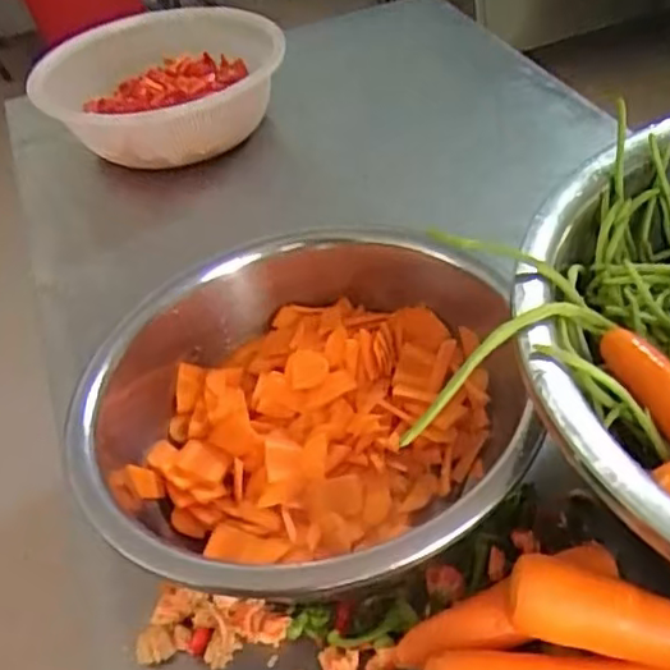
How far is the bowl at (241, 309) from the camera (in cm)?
66.0
